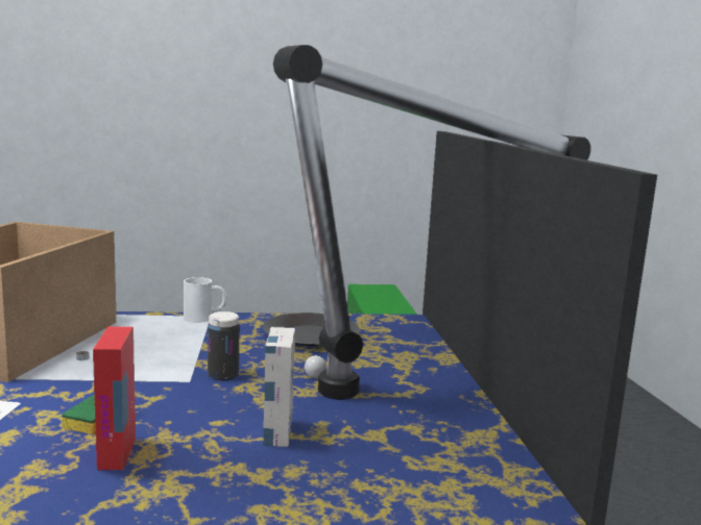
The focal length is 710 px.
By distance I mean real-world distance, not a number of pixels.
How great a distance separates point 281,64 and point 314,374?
59.3 cm

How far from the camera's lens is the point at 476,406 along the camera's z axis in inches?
51.44

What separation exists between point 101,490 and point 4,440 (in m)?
0.23

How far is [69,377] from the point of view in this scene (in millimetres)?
1327

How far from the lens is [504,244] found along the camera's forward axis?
127.9 centimetres

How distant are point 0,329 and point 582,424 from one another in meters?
1.00

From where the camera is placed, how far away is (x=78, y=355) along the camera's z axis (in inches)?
55.41

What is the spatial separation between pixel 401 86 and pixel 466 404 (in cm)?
58.8

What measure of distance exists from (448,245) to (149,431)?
0.81m

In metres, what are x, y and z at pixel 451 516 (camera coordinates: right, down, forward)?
(0.136, 0.342, 0.958)

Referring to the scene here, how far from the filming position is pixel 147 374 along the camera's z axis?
1362mm

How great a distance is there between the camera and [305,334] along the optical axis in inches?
64.15

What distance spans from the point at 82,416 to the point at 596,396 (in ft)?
2.55

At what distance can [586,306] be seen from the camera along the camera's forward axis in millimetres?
969

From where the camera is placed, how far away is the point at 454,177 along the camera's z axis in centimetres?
159.5

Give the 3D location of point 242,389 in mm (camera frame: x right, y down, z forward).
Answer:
(-203, 238, 1324)

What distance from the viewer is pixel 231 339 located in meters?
1.34

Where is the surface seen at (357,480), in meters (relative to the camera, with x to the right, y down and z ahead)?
(0.010, 0.319, 1.031)
